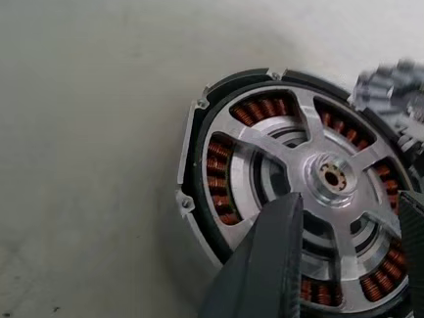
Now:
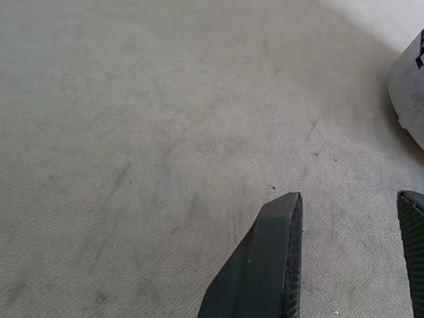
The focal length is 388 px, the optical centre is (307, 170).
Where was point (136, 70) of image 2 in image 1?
out of view
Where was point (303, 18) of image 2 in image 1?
[35, 40]
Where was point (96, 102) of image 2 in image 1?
out of view
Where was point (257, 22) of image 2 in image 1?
out of view
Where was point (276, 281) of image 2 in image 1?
on the gripper
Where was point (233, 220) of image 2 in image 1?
out of view
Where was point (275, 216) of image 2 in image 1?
on the gripper
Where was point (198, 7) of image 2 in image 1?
out of view
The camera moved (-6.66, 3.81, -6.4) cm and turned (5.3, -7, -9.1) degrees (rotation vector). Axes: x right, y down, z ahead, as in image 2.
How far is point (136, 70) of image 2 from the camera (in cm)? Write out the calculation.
Same point in image 1: out of view, so can't triangulate
Depth by eye ≈ 13.6 cm
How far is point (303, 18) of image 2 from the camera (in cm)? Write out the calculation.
Same point in image 1: (35, 40)
Lens distortion: too large to triangulate
Depth by eye ≈ 20.8 cm
